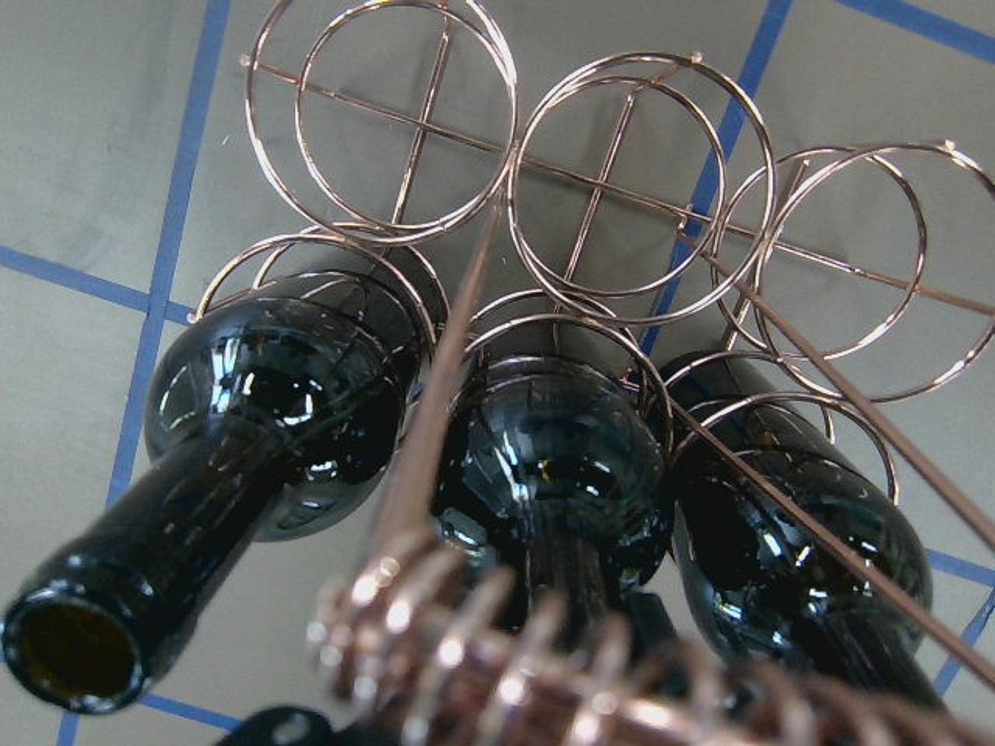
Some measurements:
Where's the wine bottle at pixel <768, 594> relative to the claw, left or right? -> Right for the wine bottle at pixel <768, 594>.
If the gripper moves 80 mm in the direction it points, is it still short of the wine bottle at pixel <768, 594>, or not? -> no
